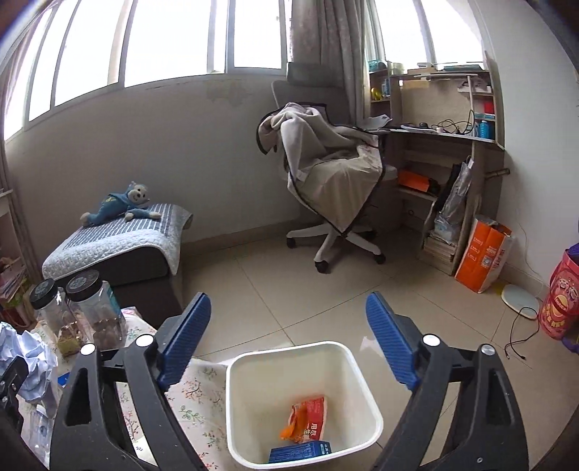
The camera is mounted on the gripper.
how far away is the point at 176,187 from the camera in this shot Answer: About 109.4 cm
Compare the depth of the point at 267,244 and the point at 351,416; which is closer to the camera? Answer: The point at 351,416
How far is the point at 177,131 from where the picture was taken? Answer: About 99.2 cm
